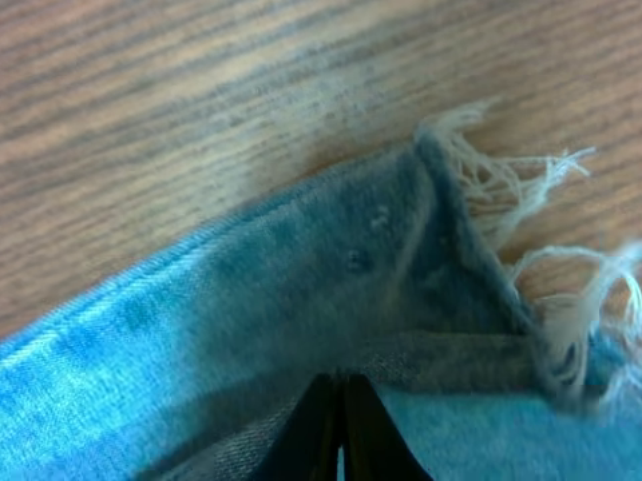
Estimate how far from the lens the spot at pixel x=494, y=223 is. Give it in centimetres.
9.8 centimetres
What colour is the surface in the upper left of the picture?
The surface is brown with darker streaks.
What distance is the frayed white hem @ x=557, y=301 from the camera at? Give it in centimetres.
9.9 centimetres
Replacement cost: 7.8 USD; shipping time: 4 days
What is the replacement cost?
The replacement cost is 7.8 USD.
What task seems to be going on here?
The gripper seems to be handling or folding a piece of cloth.
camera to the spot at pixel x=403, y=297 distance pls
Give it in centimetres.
10.0 centimetres
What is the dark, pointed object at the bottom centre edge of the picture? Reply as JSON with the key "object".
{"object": "gripper"}
